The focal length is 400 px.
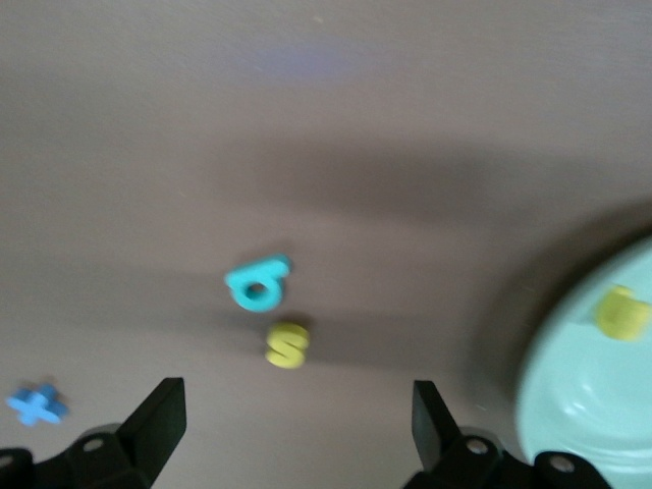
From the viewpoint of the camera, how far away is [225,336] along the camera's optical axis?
0.222 m

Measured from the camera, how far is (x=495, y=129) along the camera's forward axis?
0.174 metres

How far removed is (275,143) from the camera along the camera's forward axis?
0.178 m

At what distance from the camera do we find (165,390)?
0.136 meters

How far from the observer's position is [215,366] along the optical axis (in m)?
0.231

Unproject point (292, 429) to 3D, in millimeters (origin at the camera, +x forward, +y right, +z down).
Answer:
(252, -23, 118)

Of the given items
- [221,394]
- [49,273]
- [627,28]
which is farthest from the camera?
[221,394]

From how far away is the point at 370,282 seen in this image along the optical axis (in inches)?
8.14

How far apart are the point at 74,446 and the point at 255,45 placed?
6.01 inches

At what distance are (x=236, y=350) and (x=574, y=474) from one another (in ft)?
0.570

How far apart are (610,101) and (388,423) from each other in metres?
0.210

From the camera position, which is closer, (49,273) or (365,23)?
(365,23)

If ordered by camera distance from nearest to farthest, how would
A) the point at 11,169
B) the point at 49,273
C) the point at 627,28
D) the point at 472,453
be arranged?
the point at 472,453, the point at 627,28, the point at 11,169, the point at 49,273

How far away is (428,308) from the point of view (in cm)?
21.2

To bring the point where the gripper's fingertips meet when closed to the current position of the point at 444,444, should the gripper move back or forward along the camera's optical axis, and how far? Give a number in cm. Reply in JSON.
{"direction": "back", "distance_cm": 5.1}

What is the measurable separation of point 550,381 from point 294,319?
148 mm

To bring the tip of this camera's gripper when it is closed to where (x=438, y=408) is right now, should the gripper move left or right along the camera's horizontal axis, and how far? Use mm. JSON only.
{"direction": "right", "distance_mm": 46}

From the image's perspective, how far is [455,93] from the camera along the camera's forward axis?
0.168 meters

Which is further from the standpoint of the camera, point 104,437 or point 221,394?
point 221,394

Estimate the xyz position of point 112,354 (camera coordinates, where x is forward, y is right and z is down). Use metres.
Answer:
(0.227, -0.126, 0.063)

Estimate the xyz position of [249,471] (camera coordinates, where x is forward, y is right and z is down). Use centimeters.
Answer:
(26.8, -5.4, 15.4)

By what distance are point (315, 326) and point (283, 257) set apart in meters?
0.046

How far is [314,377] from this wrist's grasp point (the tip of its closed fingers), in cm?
7.2

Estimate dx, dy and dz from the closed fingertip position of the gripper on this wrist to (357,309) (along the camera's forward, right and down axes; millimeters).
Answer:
(50, 26, -26)

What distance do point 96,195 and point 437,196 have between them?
16.3cm

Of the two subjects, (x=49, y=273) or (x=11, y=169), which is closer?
(x=11, y=169)

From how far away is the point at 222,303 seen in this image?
21.3cm
